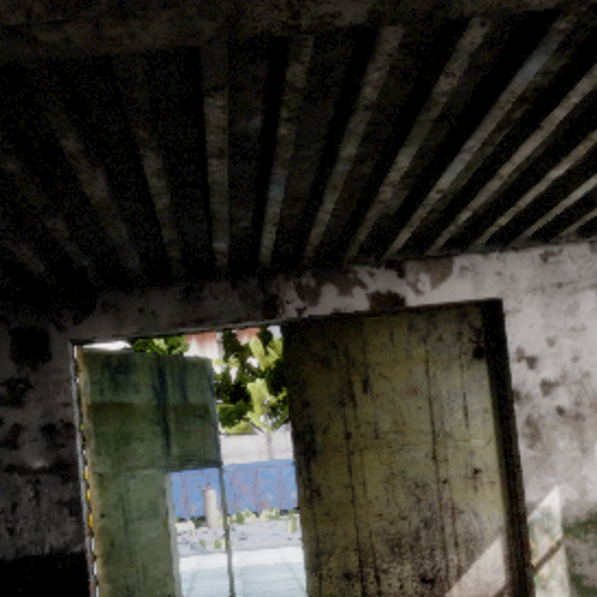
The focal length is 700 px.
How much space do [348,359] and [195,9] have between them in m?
6.60

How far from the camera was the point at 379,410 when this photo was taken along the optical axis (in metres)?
9.22

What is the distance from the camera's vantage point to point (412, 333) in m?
9.50

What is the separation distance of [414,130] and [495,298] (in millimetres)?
4175

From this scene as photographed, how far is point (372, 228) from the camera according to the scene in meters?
8.60

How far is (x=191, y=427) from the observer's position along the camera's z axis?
1048cm

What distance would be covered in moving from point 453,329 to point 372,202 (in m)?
2.97

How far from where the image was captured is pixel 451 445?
9197mm

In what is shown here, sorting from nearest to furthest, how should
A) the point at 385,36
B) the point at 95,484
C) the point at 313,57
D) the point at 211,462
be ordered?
1. the point at 385,36
2. the point at 313,57
3. the point at 95,484
4. the point at 211,462

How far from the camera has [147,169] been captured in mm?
5819

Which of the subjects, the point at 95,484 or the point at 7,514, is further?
the point at 95,484

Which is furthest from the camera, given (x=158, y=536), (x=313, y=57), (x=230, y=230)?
(x=158, y=536)

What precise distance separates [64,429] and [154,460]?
1643mm

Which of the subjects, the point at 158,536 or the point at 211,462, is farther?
the point at 211,462

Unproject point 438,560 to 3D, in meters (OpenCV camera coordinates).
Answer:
(1.82, 3.41, 8.82)

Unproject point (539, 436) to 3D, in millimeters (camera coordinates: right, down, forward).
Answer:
(3011, 1795, 9046)

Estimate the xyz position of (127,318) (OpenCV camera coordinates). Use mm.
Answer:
(-2186, 282, 8893)

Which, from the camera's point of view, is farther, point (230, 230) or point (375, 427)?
point (375, 427)

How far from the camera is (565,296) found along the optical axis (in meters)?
9.51

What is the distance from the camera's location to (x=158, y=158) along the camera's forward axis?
567 centimetres

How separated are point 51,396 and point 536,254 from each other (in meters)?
6.44

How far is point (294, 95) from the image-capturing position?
5081 millimetres

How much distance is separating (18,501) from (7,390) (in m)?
1.43
